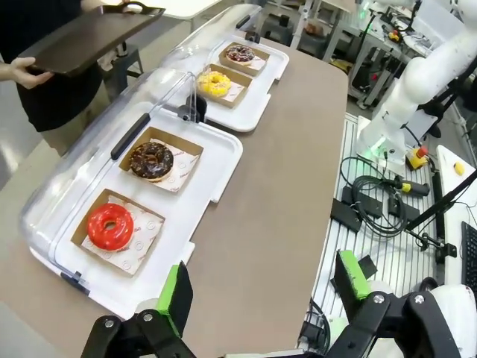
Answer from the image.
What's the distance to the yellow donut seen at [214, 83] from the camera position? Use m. 0.712
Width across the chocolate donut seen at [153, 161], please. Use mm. 95
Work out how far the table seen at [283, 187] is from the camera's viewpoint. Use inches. 24.2
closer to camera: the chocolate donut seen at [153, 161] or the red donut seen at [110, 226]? red donut
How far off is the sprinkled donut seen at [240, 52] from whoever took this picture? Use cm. 81.9
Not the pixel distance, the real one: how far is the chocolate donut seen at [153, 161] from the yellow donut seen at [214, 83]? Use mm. 304
